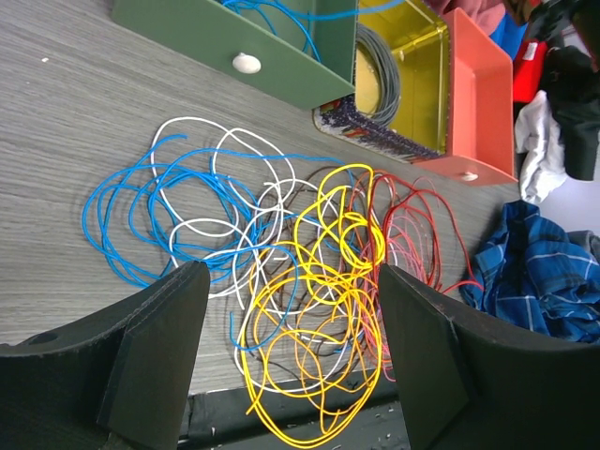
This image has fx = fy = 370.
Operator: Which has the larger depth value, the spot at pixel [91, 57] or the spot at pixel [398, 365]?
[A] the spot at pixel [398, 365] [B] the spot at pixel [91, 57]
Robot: [B] the spot at pixel [91, 57]
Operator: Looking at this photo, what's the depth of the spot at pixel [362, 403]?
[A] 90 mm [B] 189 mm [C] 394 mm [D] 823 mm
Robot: [C] 394 mm
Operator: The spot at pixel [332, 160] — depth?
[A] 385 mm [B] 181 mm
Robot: [A] 385 mm
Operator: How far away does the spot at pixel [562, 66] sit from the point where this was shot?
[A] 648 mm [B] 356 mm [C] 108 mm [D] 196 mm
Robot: [A] 648 mm
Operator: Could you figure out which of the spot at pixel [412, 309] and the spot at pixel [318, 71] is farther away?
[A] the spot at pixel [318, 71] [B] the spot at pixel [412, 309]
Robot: [A] the spot at pixel [318, 71]
